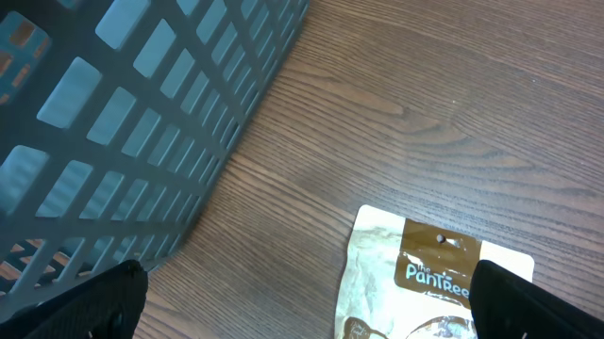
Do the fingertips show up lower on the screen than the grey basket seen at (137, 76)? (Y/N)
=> Y.
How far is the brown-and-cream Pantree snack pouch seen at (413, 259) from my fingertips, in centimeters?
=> About 20.0 cm from the brown-and-cream Pantree snack pouch seen at (413, 259).
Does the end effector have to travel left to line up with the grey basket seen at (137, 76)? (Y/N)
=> Y
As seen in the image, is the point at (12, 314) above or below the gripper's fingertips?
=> The point at (12, 314) appears below the gripper's fingertips in the image.
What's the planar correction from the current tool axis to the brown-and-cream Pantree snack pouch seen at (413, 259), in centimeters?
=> Aligning the claw with the brown-and-cream Pantree snack pouch seen at (413, 259) in the gripper frame takes 9.6 cm right and 11.4 cm down.
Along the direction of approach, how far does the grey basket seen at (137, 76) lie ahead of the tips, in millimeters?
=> 73 mm forward.
